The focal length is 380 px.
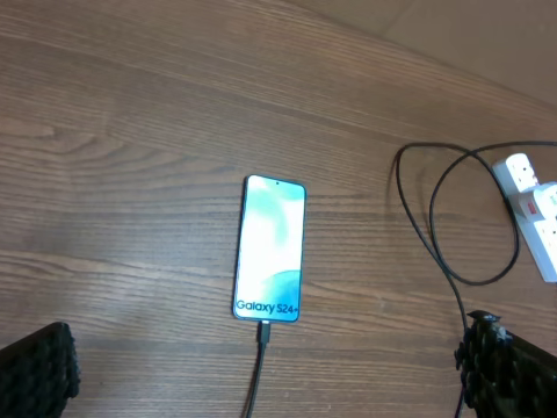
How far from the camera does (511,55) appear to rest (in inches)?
24.37

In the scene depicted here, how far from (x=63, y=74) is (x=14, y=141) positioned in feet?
0.279

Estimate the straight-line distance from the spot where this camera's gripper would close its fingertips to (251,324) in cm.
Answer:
31.6

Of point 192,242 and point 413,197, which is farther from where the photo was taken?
point 413,197

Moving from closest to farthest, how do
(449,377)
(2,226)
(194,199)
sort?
(2,226)
(194,199)
(449,377)

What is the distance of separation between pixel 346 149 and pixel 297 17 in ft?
0.645

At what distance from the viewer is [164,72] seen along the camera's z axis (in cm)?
42.0

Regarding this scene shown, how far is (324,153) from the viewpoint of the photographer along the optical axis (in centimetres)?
48.9

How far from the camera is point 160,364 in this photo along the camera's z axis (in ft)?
1.152

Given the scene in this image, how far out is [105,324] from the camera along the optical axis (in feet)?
1.111

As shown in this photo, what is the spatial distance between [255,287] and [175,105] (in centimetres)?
22.0

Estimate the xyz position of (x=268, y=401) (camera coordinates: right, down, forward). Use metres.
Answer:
(-0.011, 0.199, 0.388)

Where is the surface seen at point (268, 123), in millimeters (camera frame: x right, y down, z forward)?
(-13, -105, 464)

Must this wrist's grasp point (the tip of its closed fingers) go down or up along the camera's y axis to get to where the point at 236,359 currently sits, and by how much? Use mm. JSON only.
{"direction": "down", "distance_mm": 120}

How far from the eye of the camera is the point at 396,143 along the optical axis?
54.8 cm

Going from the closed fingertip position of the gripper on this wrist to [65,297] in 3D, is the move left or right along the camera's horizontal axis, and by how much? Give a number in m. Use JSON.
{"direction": "left", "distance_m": 0.187}

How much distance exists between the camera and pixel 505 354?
0.084 m

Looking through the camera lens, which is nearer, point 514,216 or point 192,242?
point 192,242

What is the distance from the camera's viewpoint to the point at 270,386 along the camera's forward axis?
39.3 centimetres

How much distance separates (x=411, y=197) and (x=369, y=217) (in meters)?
0.082

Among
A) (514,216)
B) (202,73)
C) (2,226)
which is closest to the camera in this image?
(2,226)

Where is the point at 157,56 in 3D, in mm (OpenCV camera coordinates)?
(-138, -174, 421)

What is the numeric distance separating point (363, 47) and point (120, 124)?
0.375 metres

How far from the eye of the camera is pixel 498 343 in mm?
87

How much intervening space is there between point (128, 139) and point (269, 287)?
216 millimetres

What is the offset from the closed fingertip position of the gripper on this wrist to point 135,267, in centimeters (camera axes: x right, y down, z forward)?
(-13.4, 2.3, 26.6)

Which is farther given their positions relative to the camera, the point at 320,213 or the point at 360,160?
the point at 360,160
